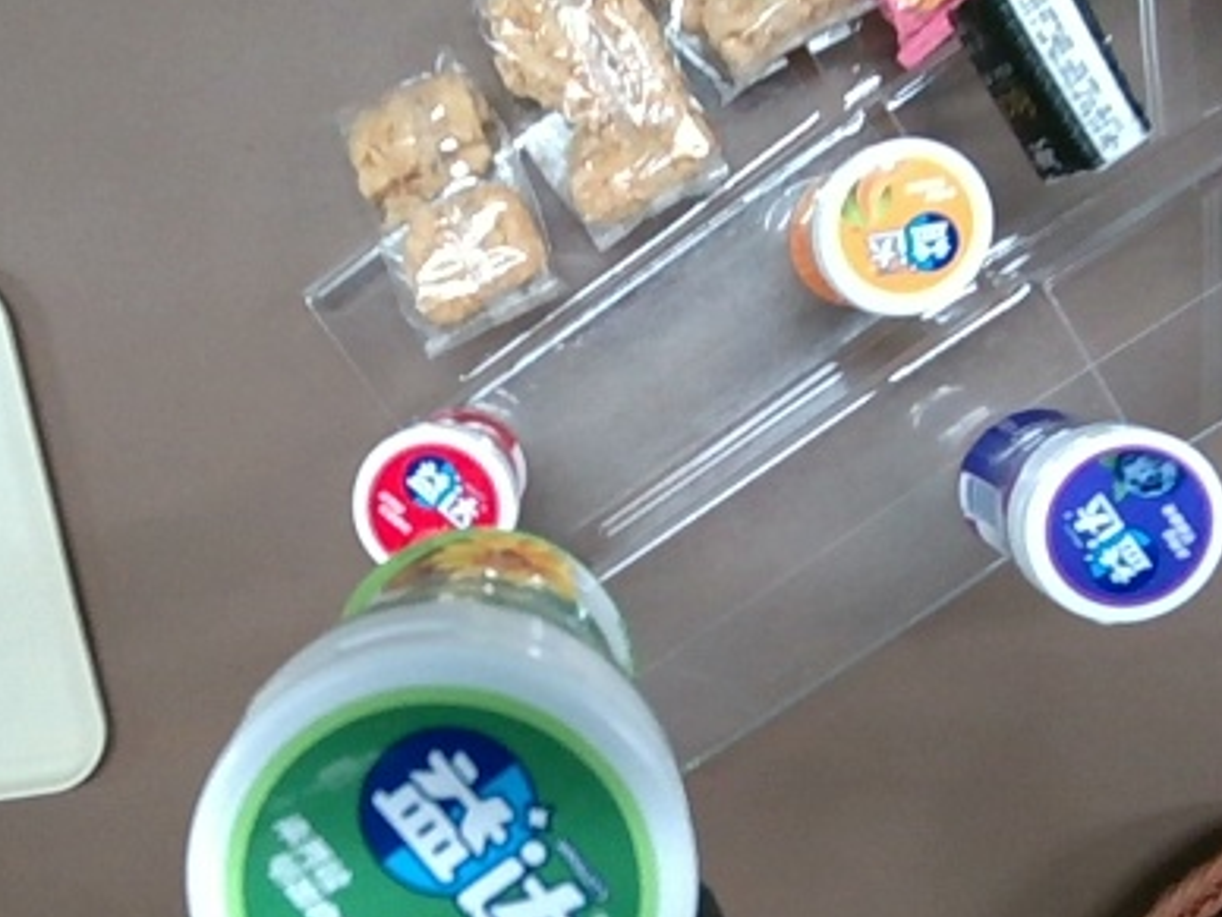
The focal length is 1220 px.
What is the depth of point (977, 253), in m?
0.38
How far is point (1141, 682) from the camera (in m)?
0.57
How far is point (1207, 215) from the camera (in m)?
0.53
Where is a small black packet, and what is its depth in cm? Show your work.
Pixel: (1031, 39)
Endpoints: (992, 99), (1104, 36)
Apparent size = √((1104 - 992)² + (99 - 36)²) = 129 px
Physical size ≈ 4.3 cm
Depth = focal length × physical size / apparent size = 1220 × 4.3 / 129 = 40.7 cm
